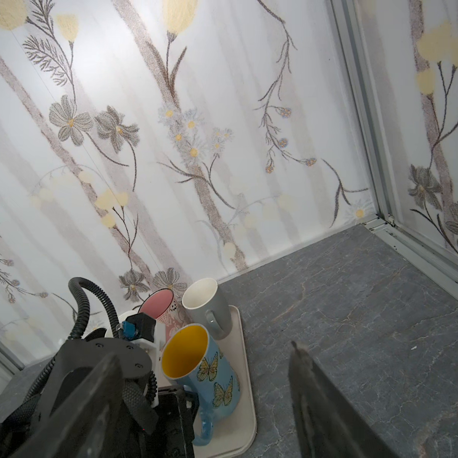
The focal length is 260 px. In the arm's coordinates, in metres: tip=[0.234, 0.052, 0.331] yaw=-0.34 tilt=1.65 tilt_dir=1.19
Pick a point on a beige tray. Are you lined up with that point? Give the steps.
Beige tray: at (246, 413)
Where the gripper would land if it went straight down: below the picture
Error right in the picture ≈ -0.089 m
Error up in the picture ≈ 0.195 m
Picture right, in the arm's axes = (cos(yaw), sin(yaw)) = (cos(-0.34), sin(-0.34)) = (0.943, -0.333)
Picture up, in the arm's axes = (-sin(yaw), cos(yaw)) = (0.333, 0.943)
Move = error right * picture right + error up * picture up = -0.089 * (0.943, -0.333) + 0.195 * (0.333, 0.943) = (-0.019, 0.214) m
Target = tip + move = (0.234, 0.052) + (-0.019, 0.214) = (0.215, 0.266) m
Distance to move = sqrt((-0.019)^2 + 0.214^2) = 0.215 m
Lined up (within 0.02 m)? 0.215 >= 0.02, so no
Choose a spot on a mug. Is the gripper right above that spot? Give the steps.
Mug: at (213, 380)
Where the gripper would land if it went straight down: below the picture
Error right in the picture ≈ -0.099 m
Error up in the picture ≈ 0.188 m
Picture right, in the arm's axes = (cos(yaw), sin(yaw)) = (cos(-0.34), sin(-0.34)) = (0.943, -0.333)
Picture up, in the arm's axes = (-sin(yaw), cos(yaw)) = (0.333, 0.943)
Move = error right * picture right + error up * picture up = -0.099 * (0.943, -0.333) + 0.188 * (0.333, 0.943) = (-0.031, 0.210) m
Target = tip + move = (0.234, 0.052) + (-0.031, 0.210) = (0.203, 0.262) m
Distance to move = sqrt((-0.031)^2 + 0.210^2) = 0.212 m
Lined up (within 0.02 m)? 0.212 >= 0.02, so no
